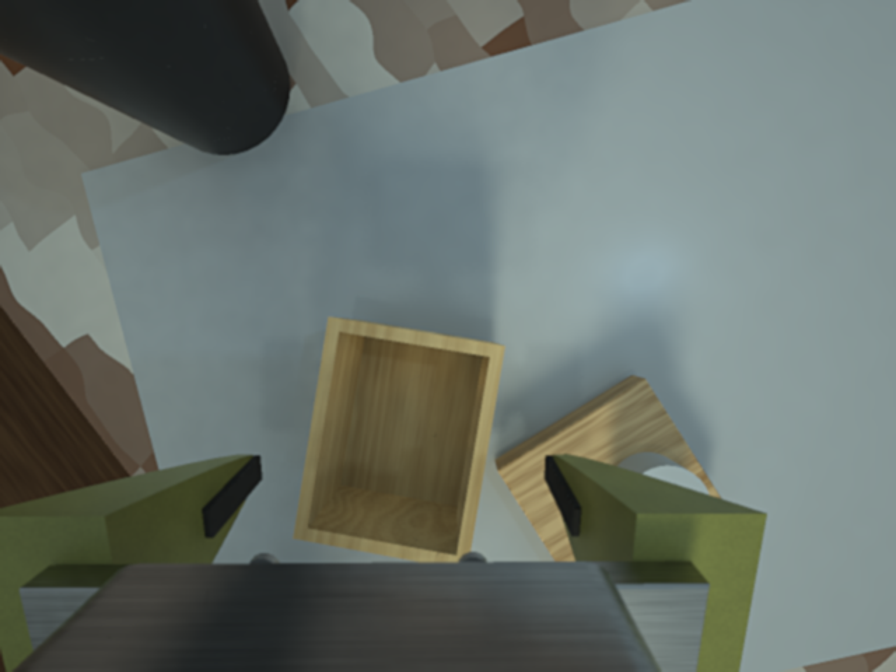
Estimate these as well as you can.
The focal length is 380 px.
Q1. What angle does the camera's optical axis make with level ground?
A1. 88 deg

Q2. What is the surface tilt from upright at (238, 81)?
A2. 7 deg

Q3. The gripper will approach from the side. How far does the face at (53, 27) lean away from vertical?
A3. 7 deg

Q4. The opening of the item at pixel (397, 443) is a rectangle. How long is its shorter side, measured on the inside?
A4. 5.3cm

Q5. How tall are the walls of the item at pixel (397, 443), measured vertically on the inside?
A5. 3.8cm

